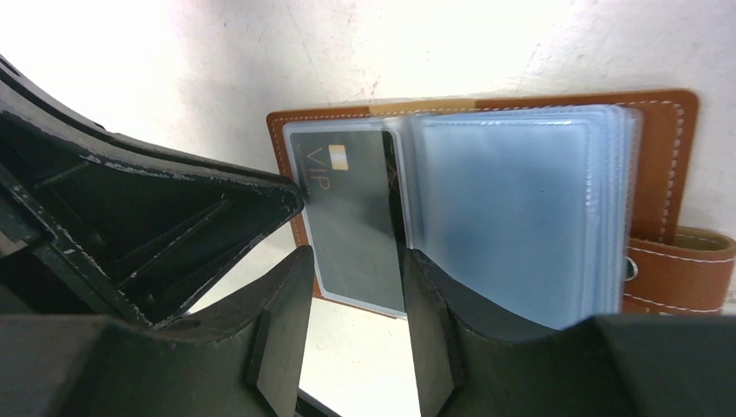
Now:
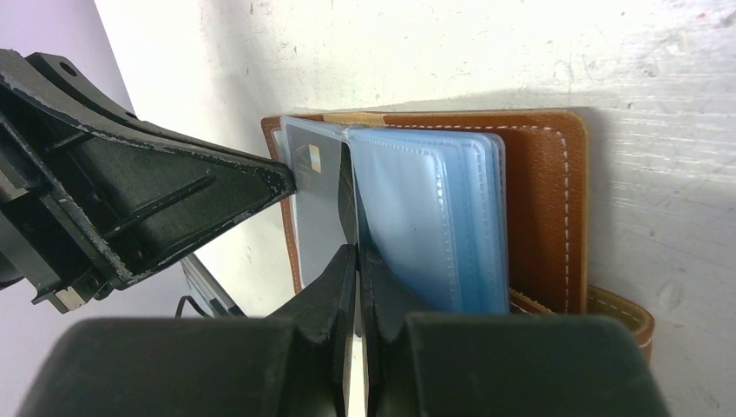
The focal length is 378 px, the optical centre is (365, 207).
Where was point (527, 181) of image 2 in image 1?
moved
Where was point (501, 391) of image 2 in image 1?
on the gripper
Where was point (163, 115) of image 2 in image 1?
[31, 22]
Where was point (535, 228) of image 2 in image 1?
moved
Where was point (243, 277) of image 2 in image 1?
hidden
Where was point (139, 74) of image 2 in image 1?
out of view
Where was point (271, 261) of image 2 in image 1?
hidden
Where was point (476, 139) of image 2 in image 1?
moved
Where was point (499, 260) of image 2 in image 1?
moved
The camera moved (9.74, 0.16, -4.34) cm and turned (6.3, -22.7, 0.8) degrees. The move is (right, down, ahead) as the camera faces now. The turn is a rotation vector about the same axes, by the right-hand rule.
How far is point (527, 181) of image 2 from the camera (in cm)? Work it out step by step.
Match in image 1: it moved, so can't triangulate
Estimated depth ≈ 8.6 cm
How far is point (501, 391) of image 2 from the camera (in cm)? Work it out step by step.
Match in image 1: it moves with the camera, so can't triangulate
Estimated depth ≈ 3.0 cm
